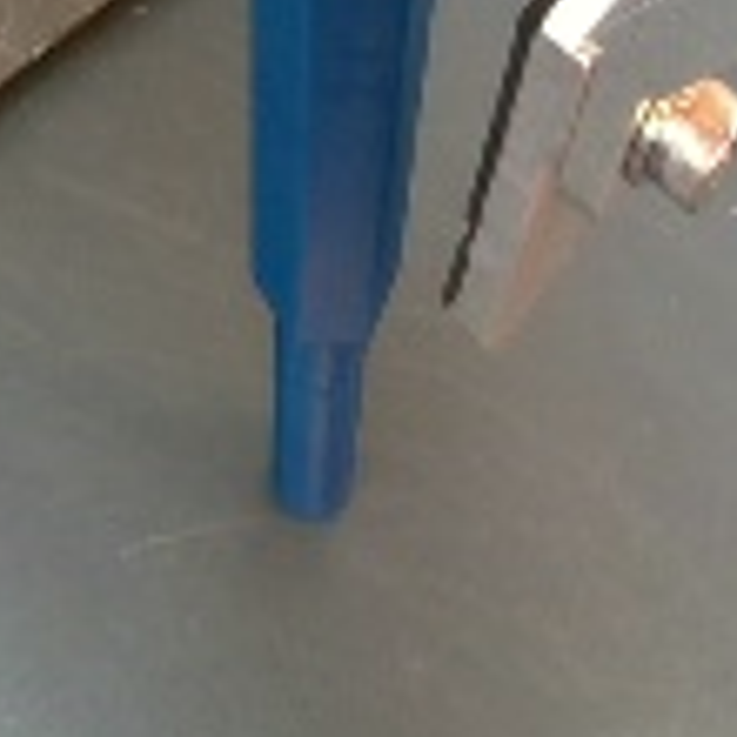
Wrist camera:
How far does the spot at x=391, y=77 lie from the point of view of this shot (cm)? 12.4 centimeters
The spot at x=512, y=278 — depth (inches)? 5.0 inches
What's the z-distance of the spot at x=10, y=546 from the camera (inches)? 7.3 inches
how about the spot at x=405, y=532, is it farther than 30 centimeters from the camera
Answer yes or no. no
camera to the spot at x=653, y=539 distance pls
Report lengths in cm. 20.0 centimeters
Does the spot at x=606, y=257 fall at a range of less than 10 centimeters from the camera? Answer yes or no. no
